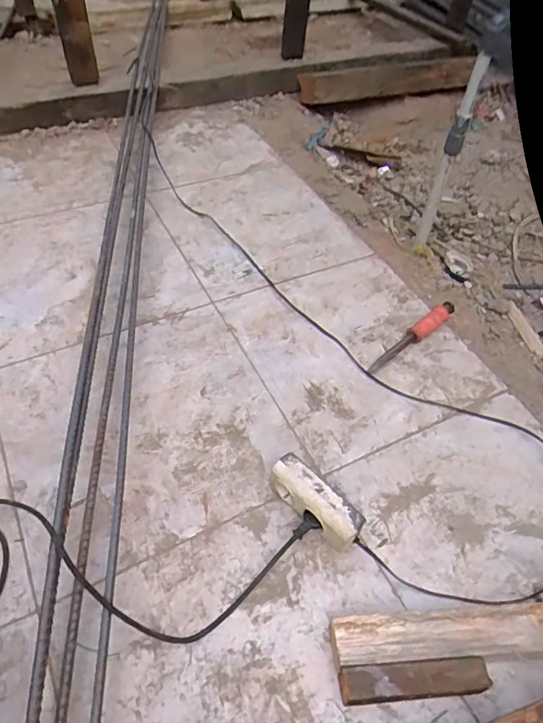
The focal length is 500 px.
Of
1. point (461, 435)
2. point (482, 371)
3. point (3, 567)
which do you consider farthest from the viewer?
point (482, 371)

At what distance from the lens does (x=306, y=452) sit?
2.502ft

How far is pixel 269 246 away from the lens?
3.561 feet

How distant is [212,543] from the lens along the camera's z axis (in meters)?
0.664

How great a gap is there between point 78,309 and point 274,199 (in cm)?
53.5

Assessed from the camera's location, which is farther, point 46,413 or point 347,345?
point 347,345

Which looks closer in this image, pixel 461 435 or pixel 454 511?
pixel 454 511

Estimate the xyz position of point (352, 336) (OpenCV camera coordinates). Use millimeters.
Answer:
(149, -46, 923)

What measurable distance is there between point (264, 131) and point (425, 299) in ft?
2.427

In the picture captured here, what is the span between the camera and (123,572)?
632 mm

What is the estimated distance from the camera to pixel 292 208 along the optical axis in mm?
1175

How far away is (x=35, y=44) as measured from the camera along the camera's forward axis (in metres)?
1.798

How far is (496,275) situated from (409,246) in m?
0.219

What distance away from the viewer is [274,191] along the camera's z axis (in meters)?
1.219

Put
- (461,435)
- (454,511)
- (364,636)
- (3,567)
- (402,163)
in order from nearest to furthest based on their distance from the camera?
(364,636) → (3,567) → (454,511) → (461,435) → (402,163)

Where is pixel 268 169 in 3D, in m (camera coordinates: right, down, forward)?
(-0.009, -0.491, 1.287)

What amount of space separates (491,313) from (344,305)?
1.119 feet

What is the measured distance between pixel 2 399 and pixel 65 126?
3.011 feet

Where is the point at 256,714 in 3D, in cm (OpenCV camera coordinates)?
(-1.6, 38.5, 54.8)

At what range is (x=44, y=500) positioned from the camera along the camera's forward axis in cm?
69.4

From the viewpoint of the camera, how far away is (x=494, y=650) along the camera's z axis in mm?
573

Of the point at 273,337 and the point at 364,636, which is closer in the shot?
the point at 364,636

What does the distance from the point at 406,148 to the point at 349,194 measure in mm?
401
